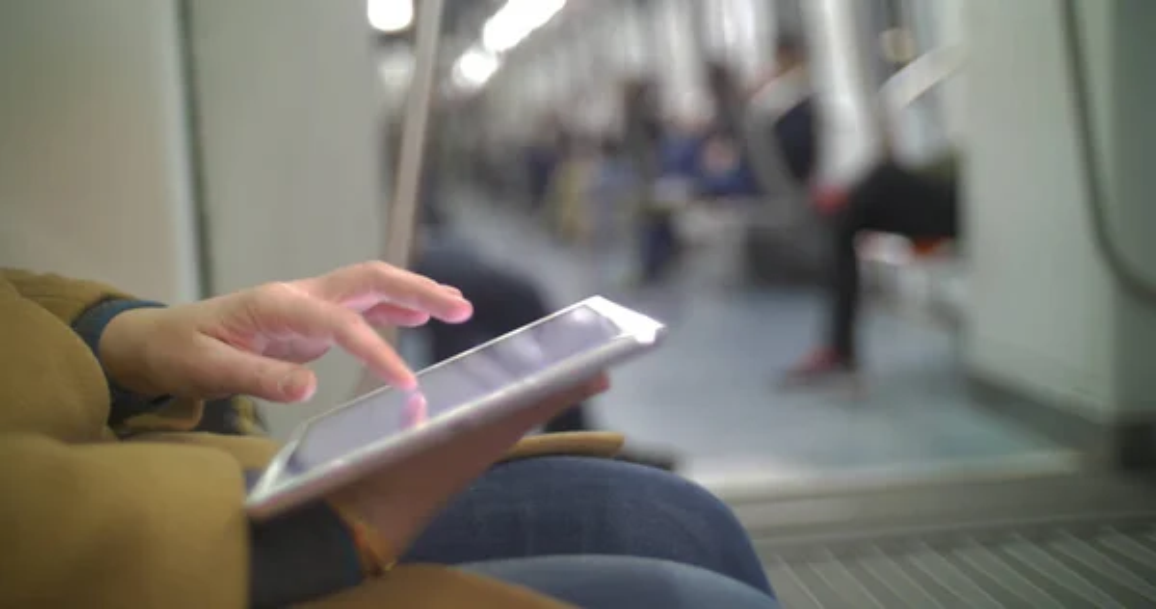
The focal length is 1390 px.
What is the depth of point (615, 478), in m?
0.77
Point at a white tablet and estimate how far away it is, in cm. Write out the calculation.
Position in the image: (449, 401)
Edges: (249, 494), (646, 317)
Apparent span = sqrt((646 - 249)^2 + (494 - 317)^2) = 435 px
Physical span ≈ 18.3 cm
Depth = focal length * physical span / apparent span = 1390 * 18.3 / 435 = 58.5 cm
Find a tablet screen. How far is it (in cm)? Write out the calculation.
Position in the image: (453, 384)
Edges: (288, 465), (607, 318)
Apparent span = sqrt((607 - 288)^2 + (465 - 318)^2) = 351 px
Physical span ≈ 15.6 cm
Depth = focal length * physical span / apparent span = 1390 * 15.6 / 351 = 61.8 cm
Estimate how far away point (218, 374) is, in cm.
66.2
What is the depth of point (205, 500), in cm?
55.4
